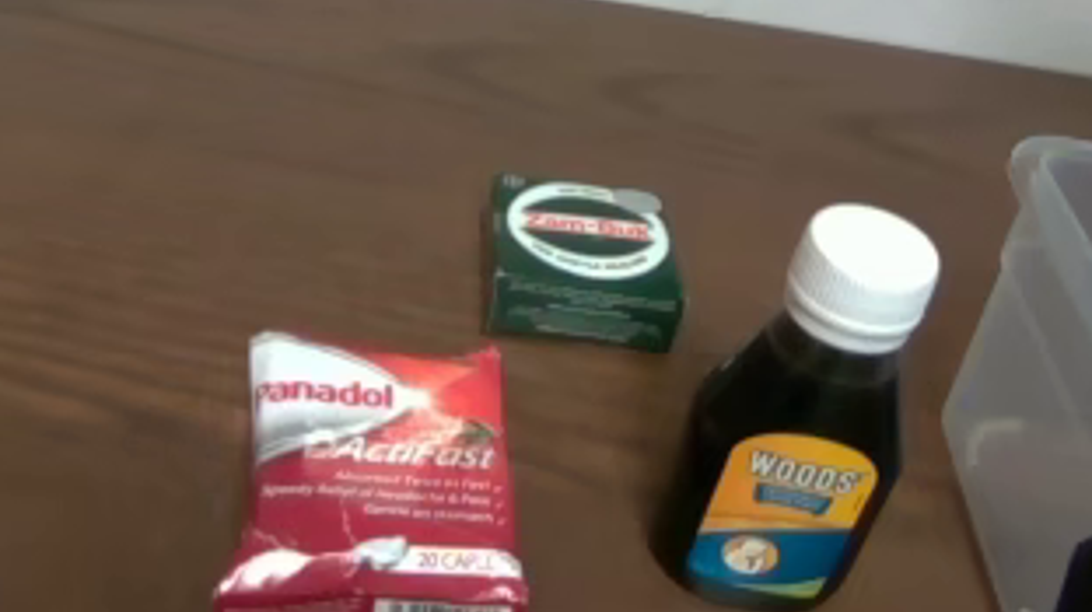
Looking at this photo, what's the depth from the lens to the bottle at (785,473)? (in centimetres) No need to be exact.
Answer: About 27 centimetres
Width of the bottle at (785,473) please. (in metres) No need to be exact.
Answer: About 0.05 metres
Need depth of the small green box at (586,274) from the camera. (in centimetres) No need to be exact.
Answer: About 37 centimetres
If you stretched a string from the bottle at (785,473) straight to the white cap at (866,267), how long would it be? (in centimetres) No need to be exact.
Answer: About 6 centimetres
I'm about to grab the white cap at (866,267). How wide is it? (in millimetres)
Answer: About 28 millimetres
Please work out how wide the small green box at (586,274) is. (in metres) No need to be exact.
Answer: About 0.06 metres
